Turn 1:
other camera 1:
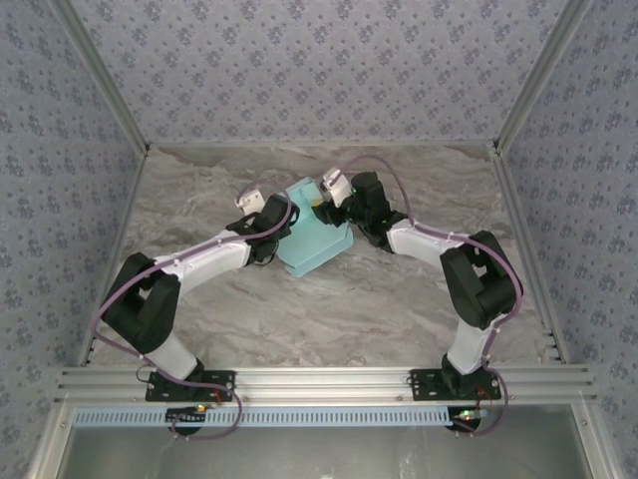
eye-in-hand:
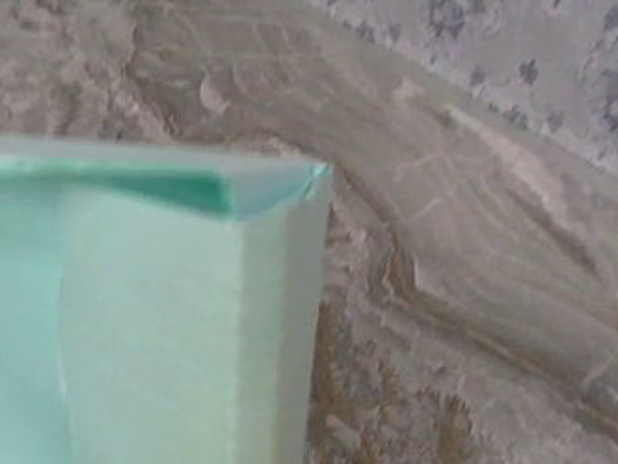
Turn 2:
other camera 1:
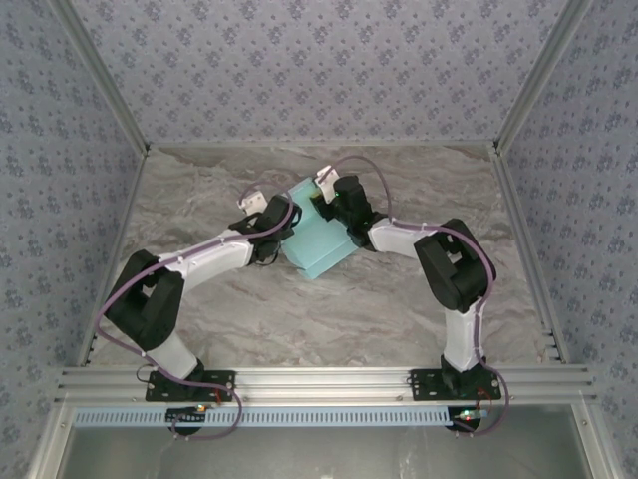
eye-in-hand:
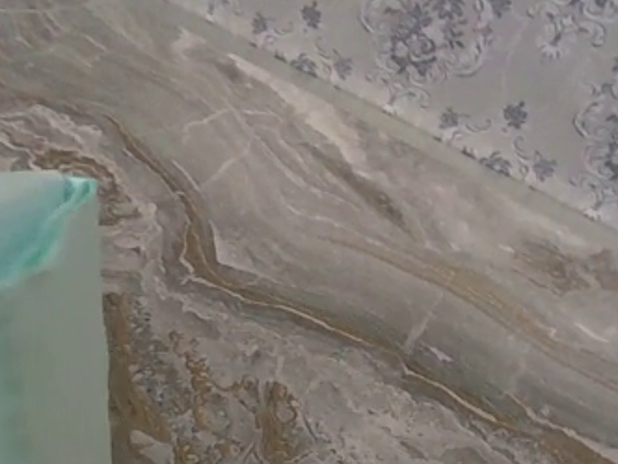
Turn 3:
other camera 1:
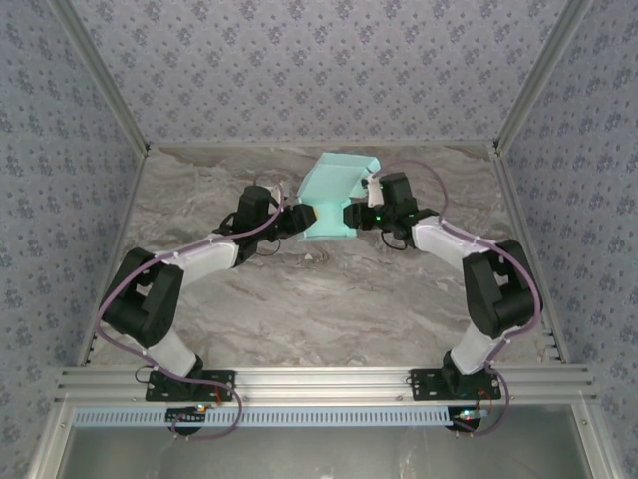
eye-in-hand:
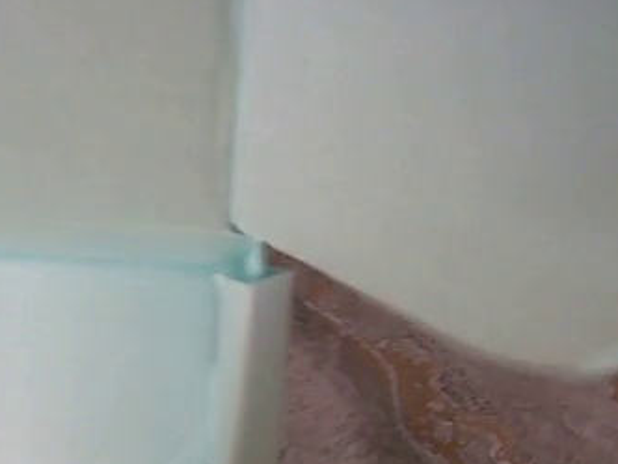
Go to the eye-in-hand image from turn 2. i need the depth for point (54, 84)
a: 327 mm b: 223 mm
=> a: 327 mm
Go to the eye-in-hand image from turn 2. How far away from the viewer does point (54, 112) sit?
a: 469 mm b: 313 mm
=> b: 313 mm
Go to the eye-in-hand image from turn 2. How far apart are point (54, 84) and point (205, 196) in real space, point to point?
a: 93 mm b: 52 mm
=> a: 93 mm
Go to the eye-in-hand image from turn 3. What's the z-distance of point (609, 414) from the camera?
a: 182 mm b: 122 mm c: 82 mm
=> a: 182 mm
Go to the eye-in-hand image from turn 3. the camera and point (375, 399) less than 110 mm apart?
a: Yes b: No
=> b: No
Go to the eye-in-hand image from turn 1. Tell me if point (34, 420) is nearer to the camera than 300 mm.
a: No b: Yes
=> b: Yes
